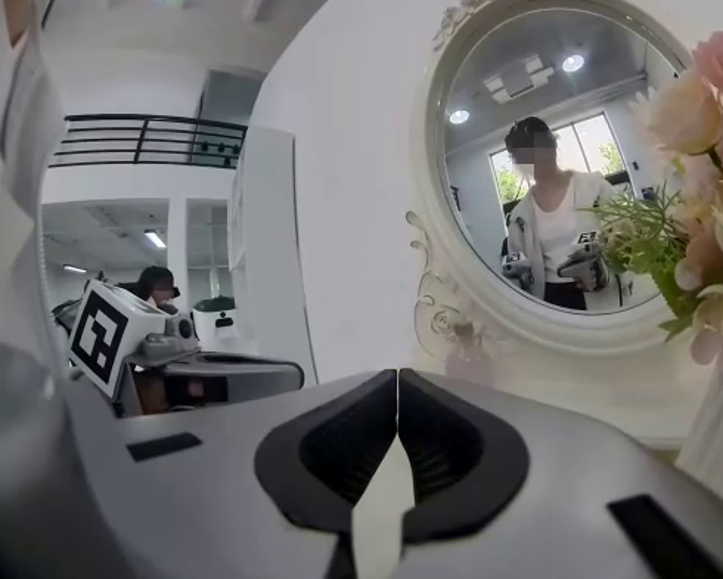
Can you see whether the surface at (331,297) or the surface at (570,115) is farther from the camera? Reply in plain English.
The surface at (331,297) is further.
From the surface at (331,297), how far is the surface at (226,86)? I need it in cm. Reply in plain English.
Straight line: 461.3 cm.
Next, the distance between the surface at (436,191) and the surface at (440,219). I need it in cm. Reply in plain English.
It comes to 5.5 cm.
What's the as-the-crow-flies distance from the surface at (570,115) to the surface at (565,350)? I need it in cm. Reply in plain English.
It comes to 35.0 cm.
Pick the nearer of the surface at (226,86) and the surface at (323,364). Reply in plain English.
That would be the surface at (323,364).
How far back from the lens is the surface at (436,191)? I need it in cm. Reply in plain English.
I'd say 36.1 cm.
